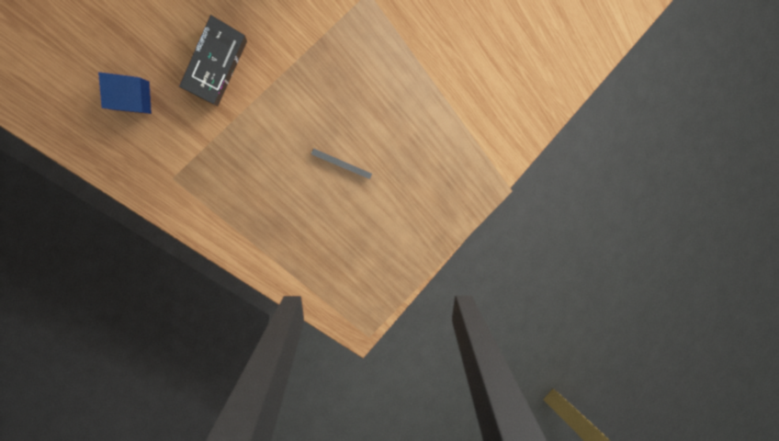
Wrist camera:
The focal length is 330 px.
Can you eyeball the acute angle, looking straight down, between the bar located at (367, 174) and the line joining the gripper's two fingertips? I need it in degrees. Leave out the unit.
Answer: 23
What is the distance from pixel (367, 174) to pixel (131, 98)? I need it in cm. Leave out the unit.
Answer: 28.5
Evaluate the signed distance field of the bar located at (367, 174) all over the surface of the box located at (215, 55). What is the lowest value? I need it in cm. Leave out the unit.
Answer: 12.4
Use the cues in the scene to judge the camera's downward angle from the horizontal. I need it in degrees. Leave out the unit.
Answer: 68
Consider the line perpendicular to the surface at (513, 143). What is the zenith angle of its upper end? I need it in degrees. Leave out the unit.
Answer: 0
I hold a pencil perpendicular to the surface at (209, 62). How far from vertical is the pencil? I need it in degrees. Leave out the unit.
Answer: 0
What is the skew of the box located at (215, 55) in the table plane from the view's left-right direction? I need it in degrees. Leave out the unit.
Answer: 62
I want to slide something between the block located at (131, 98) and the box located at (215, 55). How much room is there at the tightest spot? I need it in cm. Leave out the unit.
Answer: 3.7
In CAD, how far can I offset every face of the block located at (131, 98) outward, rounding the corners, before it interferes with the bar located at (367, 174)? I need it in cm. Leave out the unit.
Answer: 18.9
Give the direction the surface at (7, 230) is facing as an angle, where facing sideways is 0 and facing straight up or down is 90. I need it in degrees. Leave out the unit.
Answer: 0
